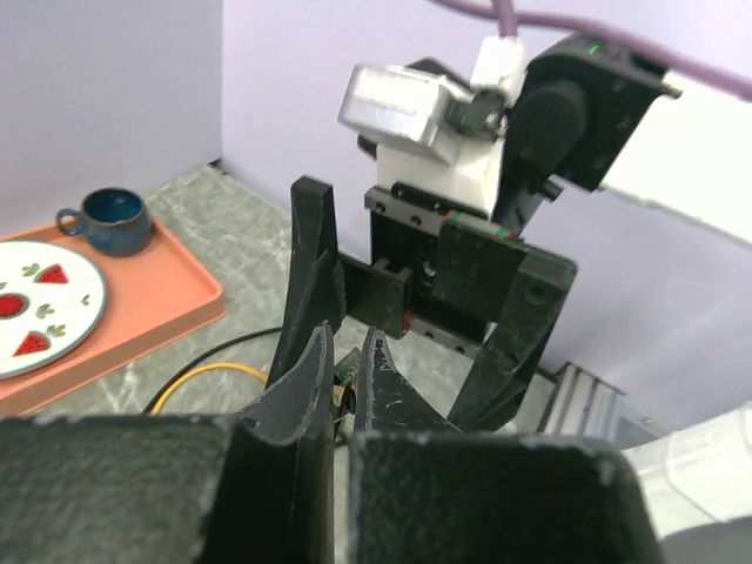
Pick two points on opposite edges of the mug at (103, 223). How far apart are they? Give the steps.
True size: about 8.7 cm
Edge pixels: (103, 188), (103, 253)
Apparent size = 253 - 188 = 65 px
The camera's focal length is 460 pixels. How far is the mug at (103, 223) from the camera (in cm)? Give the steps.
Depth = focal length * true size / apparent size = 460 * 8.7 / 65 = 61.6 cm
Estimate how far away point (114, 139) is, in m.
0.658
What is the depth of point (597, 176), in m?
0.232
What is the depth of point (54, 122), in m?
0.576
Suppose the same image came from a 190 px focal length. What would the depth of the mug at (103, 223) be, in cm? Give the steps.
Depth = focal length * true size / apparent size = 190 * 8.7 / 65 = 25.4 cm
